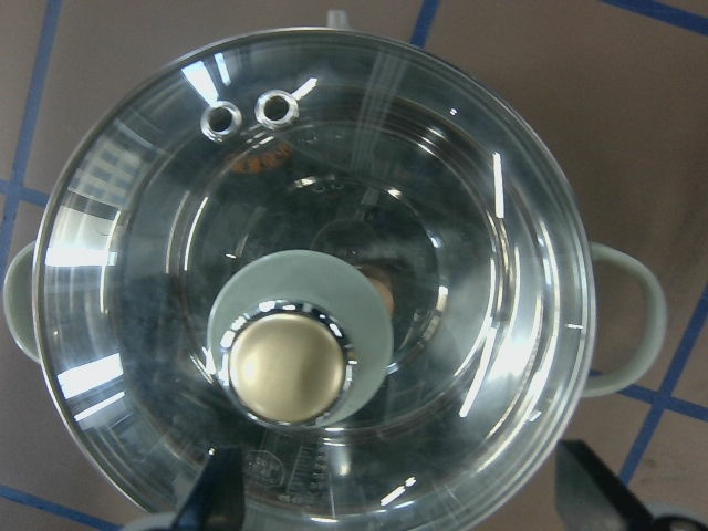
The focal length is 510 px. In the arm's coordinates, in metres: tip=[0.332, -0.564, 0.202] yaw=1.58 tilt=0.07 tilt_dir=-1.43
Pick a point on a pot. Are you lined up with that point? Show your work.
Pot: at (249, 276)
Spot straight below the gripper: (395, 319)
Error right in the image ≈ -0.049 m
Error up in the image ≈ 0.054 m
Image right, in the arm's axes = (cos(yaw), sin(yaw)) = (cos(1.58), sin(1.58)) = (-0.009, 1.000)
Image up, in the arm's axes = (-sin(yaw), cos(yaw)) = (-1.000, -0.009)
Move = error right × image right + error up × image up = -0.049 × (-0.009, 1.000) + 0.054 × (-1.000, -0.009) = (-0.054, -0.049) m
New position = tip + move = (0.332, -0.564) + (-0.054, -0.049) = (0.278, -0.613) m
Length of the move = √((-0.054)² + (-0.049)²) = 0.073 m
Lined up (within 0.02 m)? 0.073 ≥ 0.02, so no
